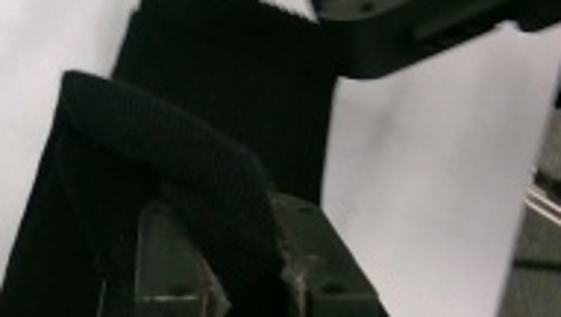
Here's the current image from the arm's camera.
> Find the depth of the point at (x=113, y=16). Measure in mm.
approximately 225 millimetres
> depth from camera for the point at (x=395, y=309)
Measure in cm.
approximately 21.7 centimetres
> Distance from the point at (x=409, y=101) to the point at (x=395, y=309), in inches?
approximately 3.5 inches
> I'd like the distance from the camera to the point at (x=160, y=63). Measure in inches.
approximately 8.6 inches
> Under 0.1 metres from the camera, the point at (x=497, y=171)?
no
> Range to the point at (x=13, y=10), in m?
approximately 0.208 metres
